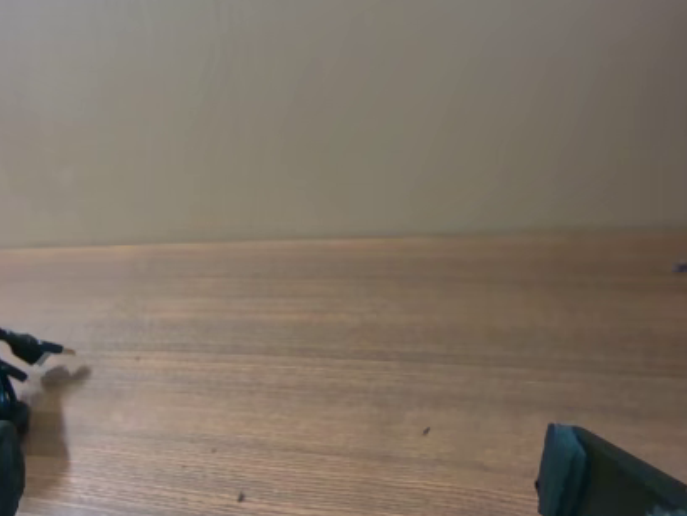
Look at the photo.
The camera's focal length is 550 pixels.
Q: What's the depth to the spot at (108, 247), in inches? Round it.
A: 27in
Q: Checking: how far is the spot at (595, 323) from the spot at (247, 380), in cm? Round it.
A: 28cm
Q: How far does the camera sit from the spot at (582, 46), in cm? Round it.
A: 53cm
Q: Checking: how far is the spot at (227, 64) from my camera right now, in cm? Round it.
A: 57cm
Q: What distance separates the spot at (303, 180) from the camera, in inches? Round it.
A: 25in
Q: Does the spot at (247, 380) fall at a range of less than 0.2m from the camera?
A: nope
